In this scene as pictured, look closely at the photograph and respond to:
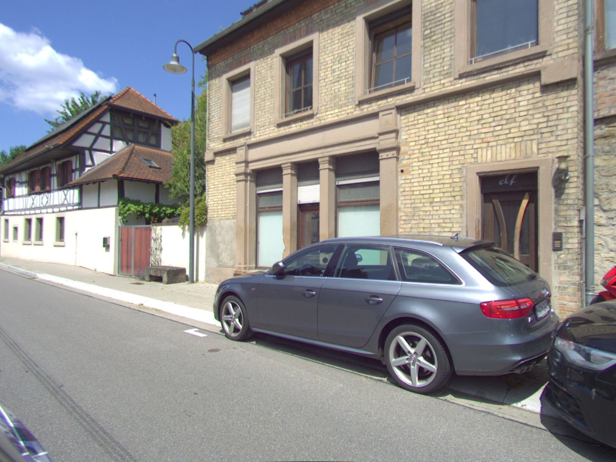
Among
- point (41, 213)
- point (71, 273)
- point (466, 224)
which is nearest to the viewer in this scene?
point (466, 224)

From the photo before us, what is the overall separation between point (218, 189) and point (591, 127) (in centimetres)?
897

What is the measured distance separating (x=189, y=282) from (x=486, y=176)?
28.7 ft

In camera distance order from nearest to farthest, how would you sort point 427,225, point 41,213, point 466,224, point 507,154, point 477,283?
point 477,283 → point 507,154 → point 466,224 → point 427,225 → point 41,213

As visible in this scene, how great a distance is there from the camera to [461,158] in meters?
6.56

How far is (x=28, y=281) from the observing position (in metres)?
13.9

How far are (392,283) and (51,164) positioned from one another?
2149 cm

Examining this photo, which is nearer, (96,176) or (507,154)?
(507,154)

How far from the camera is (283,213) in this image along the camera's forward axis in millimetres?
10080

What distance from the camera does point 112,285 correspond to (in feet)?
38.7

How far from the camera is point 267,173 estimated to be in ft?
34.0

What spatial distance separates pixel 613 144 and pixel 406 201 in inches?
126

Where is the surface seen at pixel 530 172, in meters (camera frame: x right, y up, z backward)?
(3.50, 0.90, -5.97)

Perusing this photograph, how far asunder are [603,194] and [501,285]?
377cm

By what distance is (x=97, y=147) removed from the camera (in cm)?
1851

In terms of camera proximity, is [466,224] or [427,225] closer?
[466,224]

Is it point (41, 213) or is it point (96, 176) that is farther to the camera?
point (41, 213)

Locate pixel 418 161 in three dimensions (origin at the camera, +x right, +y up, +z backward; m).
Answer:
(2.07, 1.26, -7.16)

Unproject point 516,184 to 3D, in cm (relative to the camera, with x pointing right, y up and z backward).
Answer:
(338, 73, -617)

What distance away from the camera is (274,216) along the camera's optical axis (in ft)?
33.9

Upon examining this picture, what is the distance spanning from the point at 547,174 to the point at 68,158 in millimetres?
20001

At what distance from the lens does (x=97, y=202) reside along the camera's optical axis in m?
16.8

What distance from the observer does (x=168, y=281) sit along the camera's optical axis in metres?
11.7
